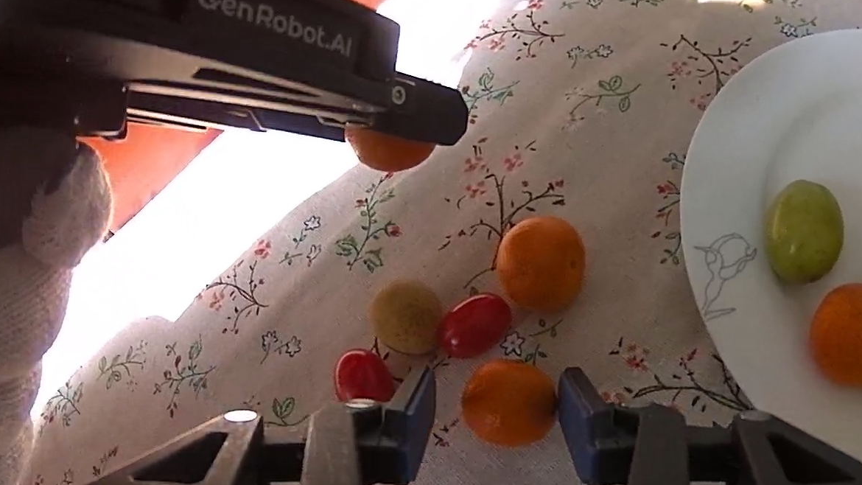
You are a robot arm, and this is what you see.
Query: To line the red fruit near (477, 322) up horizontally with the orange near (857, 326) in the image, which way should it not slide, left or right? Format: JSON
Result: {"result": "left"}
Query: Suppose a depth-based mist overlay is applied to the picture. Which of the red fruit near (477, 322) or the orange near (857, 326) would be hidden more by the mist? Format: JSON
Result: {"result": "the red fruit"}
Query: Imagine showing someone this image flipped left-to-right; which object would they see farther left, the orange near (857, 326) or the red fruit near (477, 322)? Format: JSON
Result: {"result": "the orange"}
